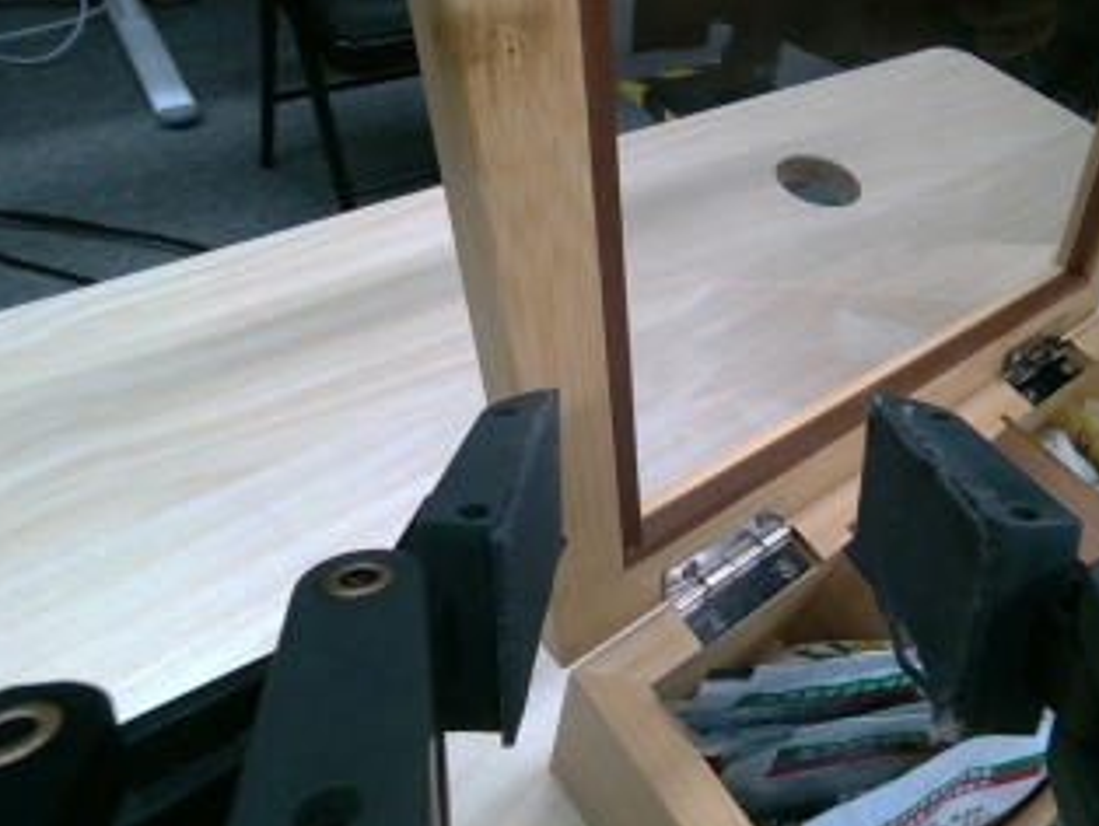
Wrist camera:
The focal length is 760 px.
Width of the metal hinge at (726, 582) please. Measure in mm.
18
